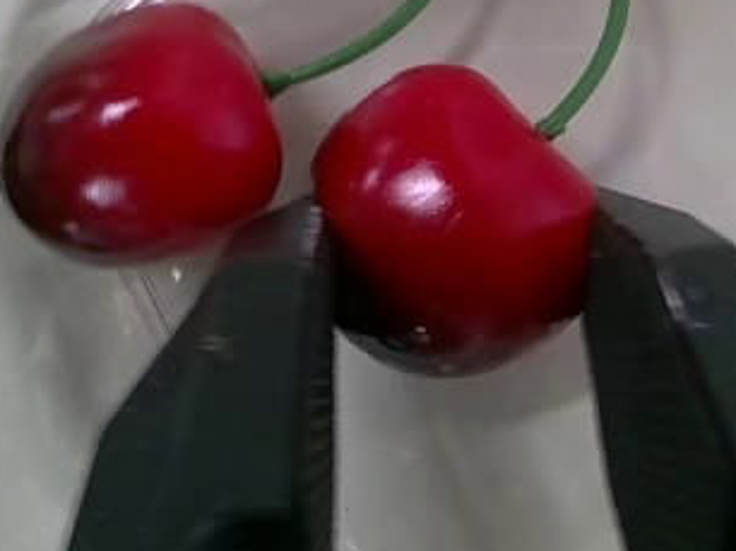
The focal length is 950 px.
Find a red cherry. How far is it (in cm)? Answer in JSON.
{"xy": [140, 140], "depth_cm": 9.4}
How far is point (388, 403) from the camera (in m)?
0.113
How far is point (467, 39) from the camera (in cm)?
11.2
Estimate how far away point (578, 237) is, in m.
0.092
